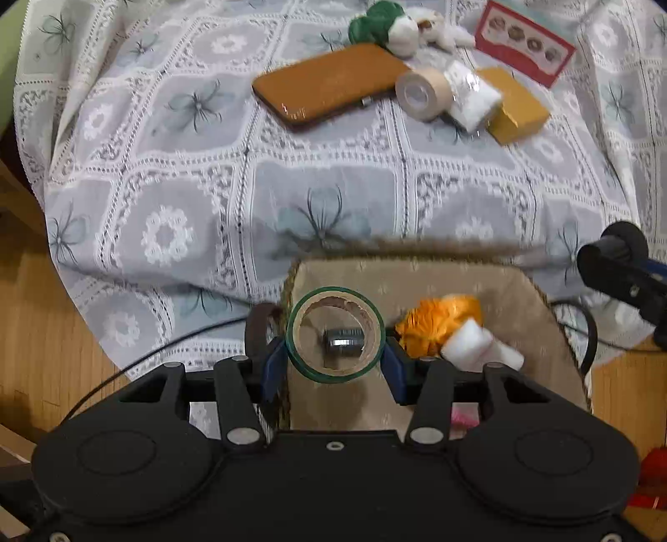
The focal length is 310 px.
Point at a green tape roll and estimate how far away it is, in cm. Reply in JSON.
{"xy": [329, 296], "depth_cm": 14.6}
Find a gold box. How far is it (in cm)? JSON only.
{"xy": [522, 115], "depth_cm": 23.7}
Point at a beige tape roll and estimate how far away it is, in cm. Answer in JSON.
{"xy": [425, 94], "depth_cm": 23.0}
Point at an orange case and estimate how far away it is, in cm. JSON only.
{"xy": [302, 93], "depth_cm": 23.2}
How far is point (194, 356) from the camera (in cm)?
24.3
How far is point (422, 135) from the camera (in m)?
0.246
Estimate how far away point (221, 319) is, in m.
0.259
